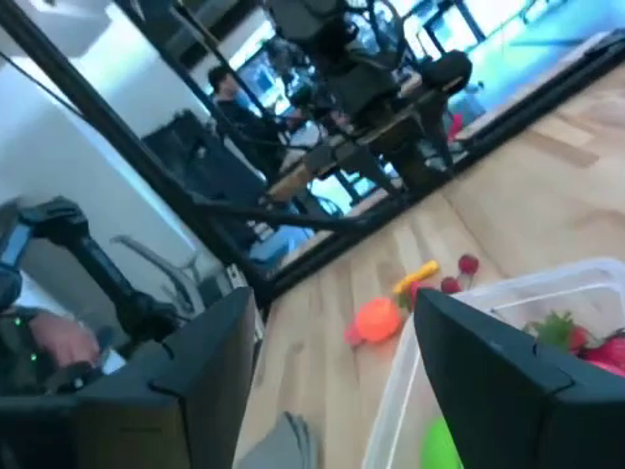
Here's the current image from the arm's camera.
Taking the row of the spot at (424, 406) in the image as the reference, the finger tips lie above it.
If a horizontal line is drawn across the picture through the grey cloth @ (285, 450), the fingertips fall above it.
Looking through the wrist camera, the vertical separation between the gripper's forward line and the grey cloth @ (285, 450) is 29.1cm down.
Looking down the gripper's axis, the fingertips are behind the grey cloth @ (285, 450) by 22.0cm.
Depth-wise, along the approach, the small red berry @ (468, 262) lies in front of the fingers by 33.9cm.
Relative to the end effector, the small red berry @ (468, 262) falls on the right.
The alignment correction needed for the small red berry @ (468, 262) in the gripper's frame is 17.1cm right and 14.2cm down.
